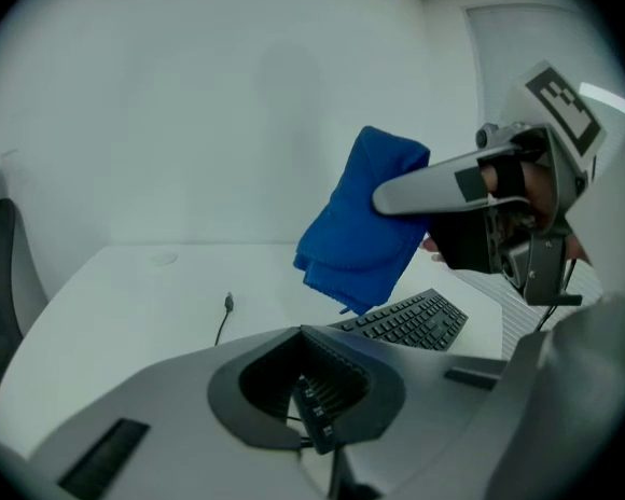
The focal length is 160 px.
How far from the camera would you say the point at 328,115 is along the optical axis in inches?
15.87

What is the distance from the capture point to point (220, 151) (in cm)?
31.7

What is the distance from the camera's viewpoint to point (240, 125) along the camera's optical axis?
12.30 inches

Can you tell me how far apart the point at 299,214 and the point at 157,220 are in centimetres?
39.3

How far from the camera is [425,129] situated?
2.089ft

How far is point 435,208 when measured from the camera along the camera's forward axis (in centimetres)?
8.4

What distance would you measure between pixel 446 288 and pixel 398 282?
0.200m

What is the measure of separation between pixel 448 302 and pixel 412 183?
0.410 metres

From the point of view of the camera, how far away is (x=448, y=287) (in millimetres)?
450

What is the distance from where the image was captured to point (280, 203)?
0.448 metres

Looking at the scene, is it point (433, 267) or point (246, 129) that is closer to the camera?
point (246, 129)

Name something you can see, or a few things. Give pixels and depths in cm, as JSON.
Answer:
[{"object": "blue cloth", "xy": [363, 220], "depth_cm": 12.1}, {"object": "keyboard", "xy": [406, 319], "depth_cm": 25.2}]

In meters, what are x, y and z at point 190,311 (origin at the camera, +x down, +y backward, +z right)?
(0.093, -0.195, -0.178)

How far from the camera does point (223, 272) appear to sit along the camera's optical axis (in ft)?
0.993

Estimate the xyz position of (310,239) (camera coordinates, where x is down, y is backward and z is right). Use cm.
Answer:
(-0.9, -14.6, -0.1)

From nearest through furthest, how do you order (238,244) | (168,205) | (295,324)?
(295,324) < (168,205) < (238,244)

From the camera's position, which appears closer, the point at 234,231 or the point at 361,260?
the point at 361,260

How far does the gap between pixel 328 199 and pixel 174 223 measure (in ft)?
1.497
